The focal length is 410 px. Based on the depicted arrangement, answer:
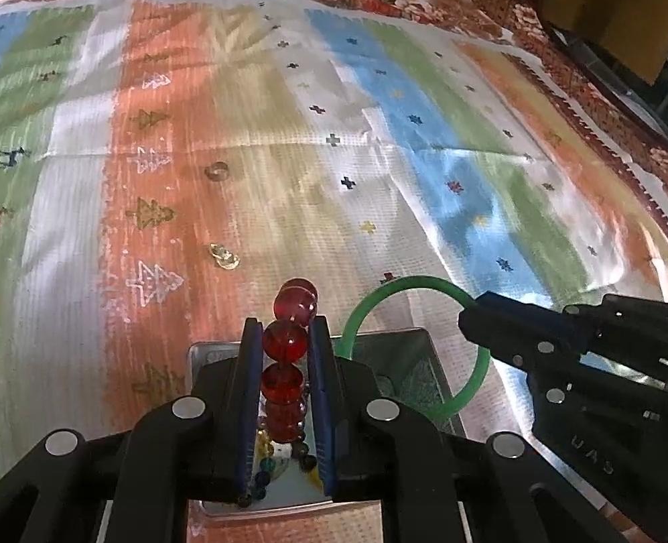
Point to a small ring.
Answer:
(218, 172)

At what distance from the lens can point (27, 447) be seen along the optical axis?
0.181 m

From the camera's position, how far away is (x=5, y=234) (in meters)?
0.253

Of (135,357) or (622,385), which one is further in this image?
(135,357)

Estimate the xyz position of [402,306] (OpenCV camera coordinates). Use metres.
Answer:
(0.056, 0.028, 0.333)

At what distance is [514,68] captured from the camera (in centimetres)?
81.1

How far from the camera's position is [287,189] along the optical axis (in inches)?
14.66

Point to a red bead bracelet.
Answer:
[285, 346]

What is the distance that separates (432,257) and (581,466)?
286 mm

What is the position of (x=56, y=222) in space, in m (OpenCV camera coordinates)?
(-0.223, -0.035, 0.277)

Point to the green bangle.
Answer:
(411, 299)

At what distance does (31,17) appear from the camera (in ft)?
1.419

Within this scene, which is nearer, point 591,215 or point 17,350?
point 17,350

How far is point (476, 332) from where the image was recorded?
0.601ft

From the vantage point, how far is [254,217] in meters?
0.343

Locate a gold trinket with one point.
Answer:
(225, 256)

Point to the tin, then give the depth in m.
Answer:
(401, 346), 0.248 m

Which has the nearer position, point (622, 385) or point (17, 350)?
point (622, 385)

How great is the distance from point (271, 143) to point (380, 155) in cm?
12.0

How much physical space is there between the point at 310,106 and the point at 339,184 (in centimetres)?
12.5

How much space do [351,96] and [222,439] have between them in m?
0.491

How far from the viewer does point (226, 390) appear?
3.21 inches
